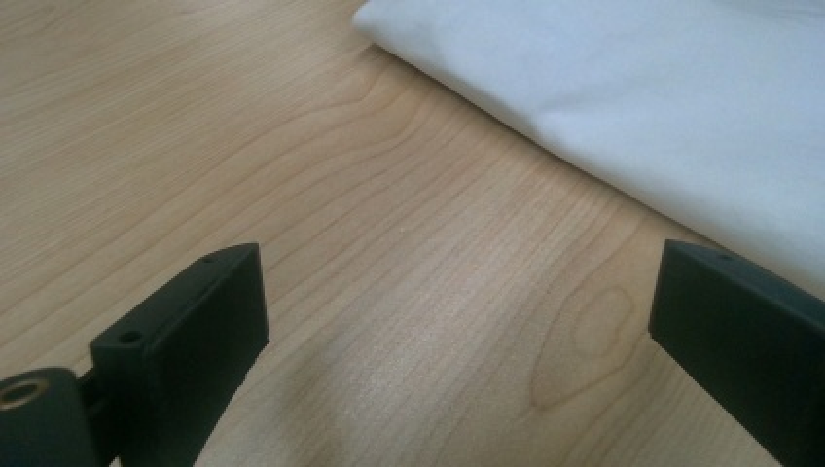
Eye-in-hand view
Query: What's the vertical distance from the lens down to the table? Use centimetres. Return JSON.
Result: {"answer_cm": 12}
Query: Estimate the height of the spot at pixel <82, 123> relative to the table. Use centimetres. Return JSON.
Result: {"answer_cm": 0}
